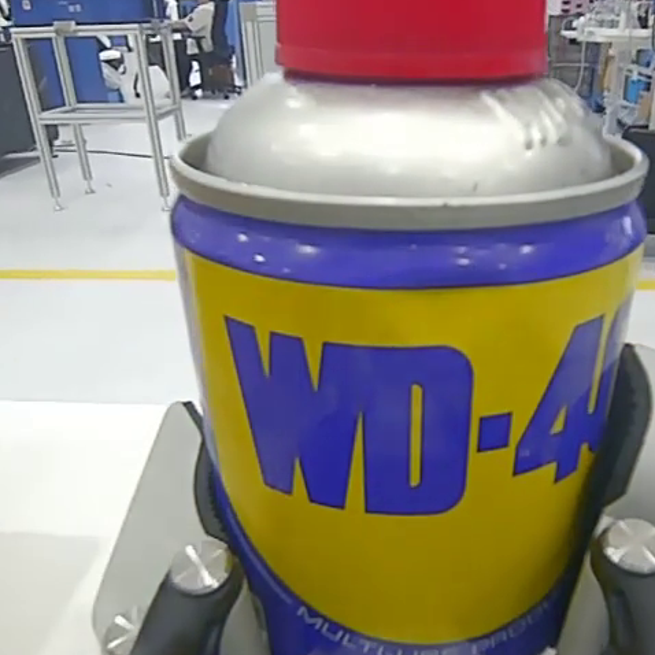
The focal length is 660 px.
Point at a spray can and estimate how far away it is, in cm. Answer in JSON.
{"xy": [410, 235], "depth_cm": 6.3}
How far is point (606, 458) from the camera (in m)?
0.091
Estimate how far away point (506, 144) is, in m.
0.066
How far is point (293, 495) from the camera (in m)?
0.079
